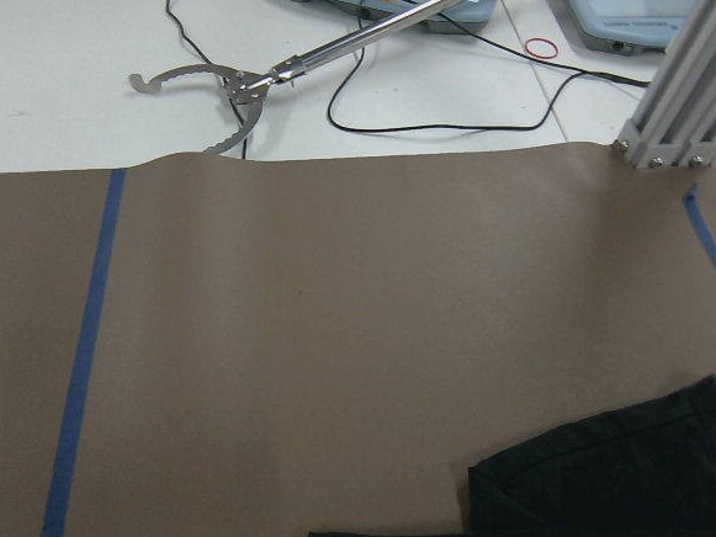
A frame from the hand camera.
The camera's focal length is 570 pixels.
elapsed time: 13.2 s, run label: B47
> From the camera, how far is the aluminium post seen at (703, 80) in inches?
14.2 inches.
> Give the depth of point (361, 509) relative to the camera. Answer in inches.
10.8 inches.
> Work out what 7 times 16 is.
7 times 16 is 112.
> Compare point (477, 56) with point (298, 455): which one is closer to the camera?
Point (298, 455).
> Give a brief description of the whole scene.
A large sheet of brown paper covers most of the view, with strips of tape on it and a dark piece of fabric-like material at the lower right. Beyond the paper is a white surface with a metal clamp on a rod, black cables, a small coloured loop and some light-coloured equipment.
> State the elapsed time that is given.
The elapsed time is 13.2 s.
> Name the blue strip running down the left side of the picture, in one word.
Tape
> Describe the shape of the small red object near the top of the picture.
It is a thin oval loop.
